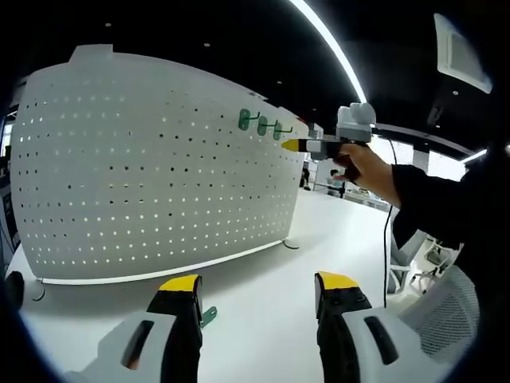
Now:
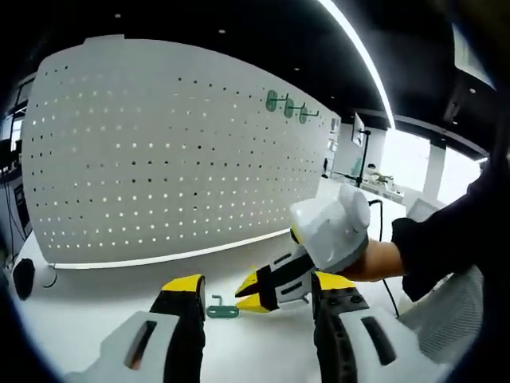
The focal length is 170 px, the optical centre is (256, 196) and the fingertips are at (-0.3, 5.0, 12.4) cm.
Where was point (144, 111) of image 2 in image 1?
[126, 133]
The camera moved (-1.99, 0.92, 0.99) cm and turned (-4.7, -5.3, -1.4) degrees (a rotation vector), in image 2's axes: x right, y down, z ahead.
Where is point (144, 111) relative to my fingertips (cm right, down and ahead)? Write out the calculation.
In image 1: (126, 133)
Lens distortion: too large to triangulate
Depth ≈ 17.4 cm
Right of the camera ≈ -15.5 cm
Down from the camera ≈ -11.8 cm
From the fingertips = (right, down, depth) - fingertips = (-15.5, -11.8, 17.4) - (-0.3, 5.0, 12.4) = (-15.2, -16.8, 5.0) cm
If I closed now, would that point be between the fingertips? no
